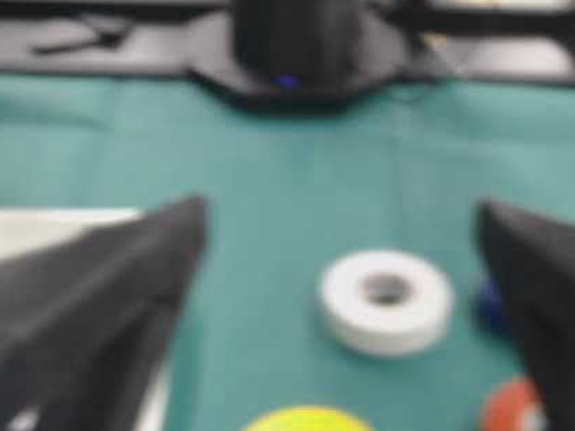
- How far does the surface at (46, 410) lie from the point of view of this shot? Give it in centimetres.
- Roughly 13 cm.
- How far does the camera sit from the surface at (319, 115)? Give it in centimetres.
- Roughly 77 cm.
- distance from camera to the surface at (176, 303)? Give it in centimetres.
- Roughly 15 cm.
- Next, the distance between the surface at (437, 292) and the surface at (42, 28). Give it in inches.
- Roughly 22 in.
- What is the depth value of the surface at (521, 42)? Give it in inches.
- Roughly 35 in.
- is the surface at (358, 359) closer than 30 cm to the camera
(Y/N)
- N.
